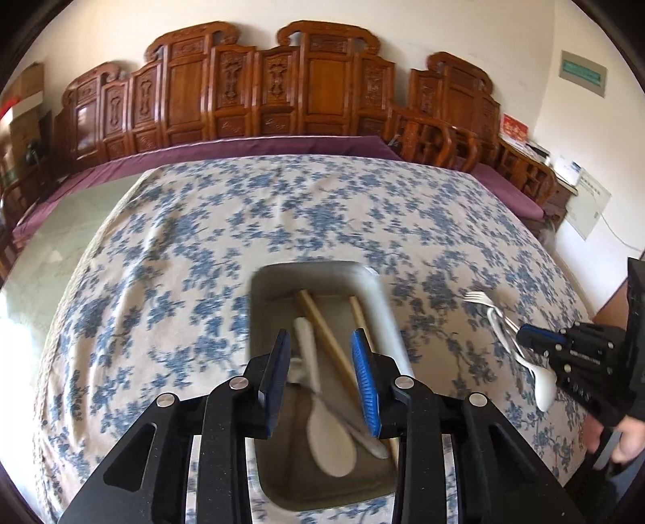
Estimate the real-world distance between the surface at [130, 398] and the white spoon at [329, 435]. 193 mm
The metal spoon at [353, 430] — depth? 182 mm
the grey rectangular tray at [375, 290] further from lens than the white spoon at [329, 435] yes
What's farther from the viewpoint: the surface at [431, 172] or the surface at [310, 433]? the surface at [431, 172]
